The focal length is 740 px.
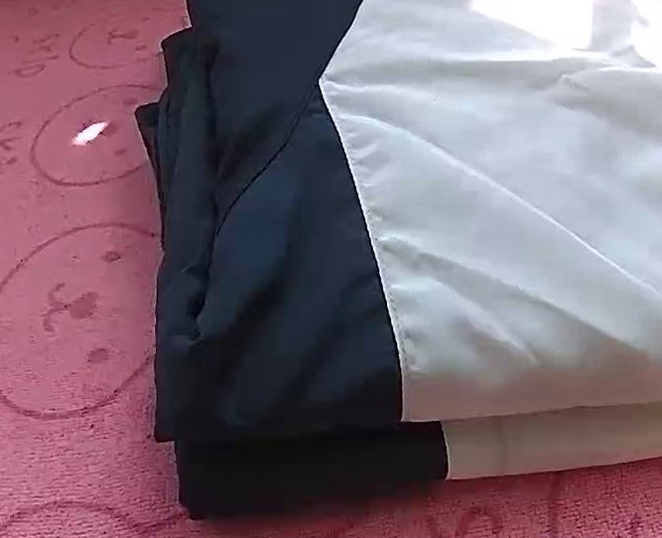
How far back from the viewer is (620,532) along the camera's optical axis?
0.494ft

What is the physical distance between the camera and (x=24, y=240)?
0.759ft

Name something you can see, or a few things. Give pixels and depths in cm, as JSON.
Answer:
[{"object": "folded navy-and-white garment", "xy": [447, 201], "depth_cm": 16.7}]

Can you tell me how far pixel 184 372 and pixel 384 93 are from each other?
0.307 feet

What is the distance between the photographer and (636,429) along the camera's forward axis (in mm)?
161

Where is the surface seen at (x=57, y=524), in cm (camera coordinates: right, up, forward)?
(-6.3, -5.6, 15.4)

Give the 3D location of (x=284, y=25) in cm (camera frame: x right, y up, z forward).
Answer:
(-1.4, 7.5, 21.9)

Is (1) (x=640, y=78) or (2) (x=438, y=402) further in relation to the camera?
(1) (x=640, y=78)

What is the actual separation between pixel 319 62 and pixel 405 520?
12.4 centimetres

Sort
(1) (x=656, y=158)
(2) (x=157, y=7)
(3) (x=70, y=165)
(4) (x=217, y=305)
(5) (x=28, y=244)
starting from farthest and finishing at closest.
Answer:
(2) (x=157, y=7)
(3) (x=70, y=165)
(5) (x=28, y=244)
(1) (x=656, y=158)
(4) (x=217, y=305)

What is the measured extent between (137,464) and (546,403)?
0.309 ft

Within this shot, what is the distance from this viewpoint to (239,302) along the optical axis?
5.83 inches

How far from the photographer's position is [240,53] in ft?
0.687

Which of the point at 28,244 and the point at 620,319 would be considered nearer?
the point at 620,319

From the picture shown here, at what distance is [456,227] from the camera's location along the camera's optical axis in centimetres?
16.3

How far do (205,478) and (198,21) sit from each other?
151mm

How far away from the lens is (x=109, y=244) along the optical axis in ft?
0.746

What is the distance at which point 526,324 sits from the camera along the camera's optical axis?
0.495 ft
